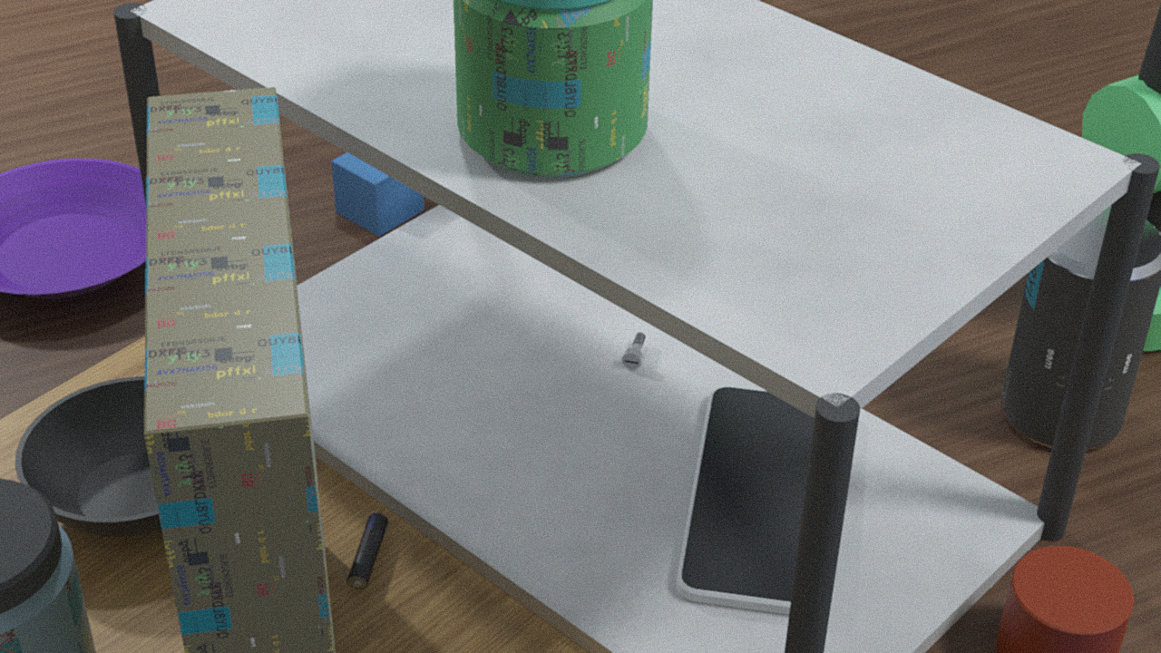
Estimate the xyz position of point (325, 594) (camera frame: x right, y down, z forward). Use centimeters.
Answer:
(-8.9, 9.4, 62.1)

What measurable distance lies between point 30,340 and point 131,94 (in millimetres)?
204

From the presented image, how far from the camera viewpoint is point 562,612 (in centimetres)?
84.6

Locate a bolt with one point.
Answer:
(634,353)

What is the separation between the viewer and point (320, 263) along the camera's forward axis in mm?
1080

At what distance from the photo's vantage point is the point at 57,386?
0.986 meters

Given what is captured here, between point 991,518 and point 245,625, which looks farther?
point 991,518

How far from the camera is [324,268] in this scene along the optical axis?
3.529 feet

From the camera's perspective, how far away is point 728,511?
890mm

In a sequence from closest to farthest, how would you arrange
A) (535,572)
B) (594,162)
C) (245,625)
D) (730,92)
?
1. (245,625)
2. (594,162)
3. (730,92)
4. (535,572)

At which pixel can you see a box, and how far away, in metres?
(229, 381), 0.582 metres

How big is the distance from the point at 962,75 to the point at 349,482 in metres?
0.579

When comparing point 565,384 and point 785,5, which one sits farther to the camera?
point 785,5

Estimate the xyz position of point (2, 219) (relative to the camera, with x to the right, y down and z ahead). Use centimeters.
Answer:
(-35.6, -6.6, 109.4)

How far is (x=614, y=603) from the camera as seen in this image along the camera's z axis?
85.1 centimetres

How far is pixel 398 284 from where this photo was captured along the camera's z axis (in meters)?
1.046

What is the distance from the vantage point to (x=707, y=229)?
0.727 m

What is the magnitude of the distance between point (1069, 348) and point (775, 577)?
0.200 m

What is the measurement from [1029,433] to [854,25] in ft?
1.513
